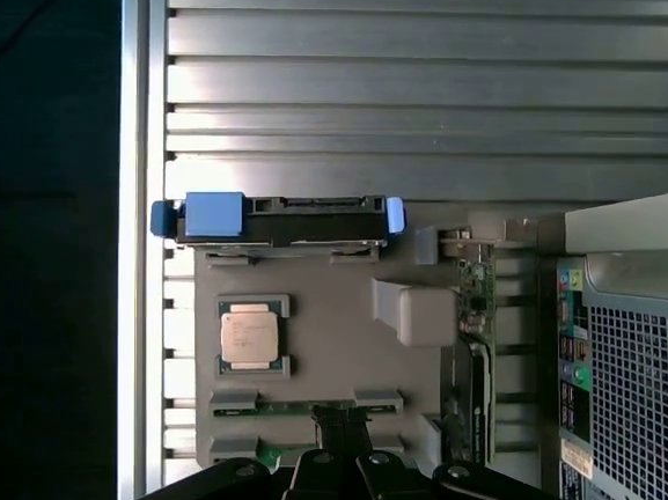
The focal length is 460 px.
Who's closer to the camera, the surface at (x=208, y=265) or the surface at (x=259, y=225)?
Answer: surface at (x=259, y=225)
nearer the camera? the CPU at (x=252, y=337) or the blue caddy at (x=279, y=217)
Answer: blue caddy
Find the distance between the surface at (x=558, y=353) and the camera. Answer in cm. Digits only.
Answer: 36.2
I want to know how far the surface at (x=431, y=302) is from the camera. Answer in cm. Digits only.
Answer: 22.8
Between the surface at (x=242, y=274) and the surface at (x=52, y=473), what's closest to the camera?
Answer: surface at (x=242, y=274)
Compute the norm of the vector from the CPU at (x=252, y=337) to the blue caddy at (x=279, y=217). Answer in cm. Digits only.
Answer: 15.5
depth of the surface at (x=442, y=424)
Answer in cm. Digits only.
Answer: 33.8
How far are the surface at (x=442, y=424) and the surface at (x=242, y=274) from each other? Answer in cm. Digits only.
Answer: 18.8
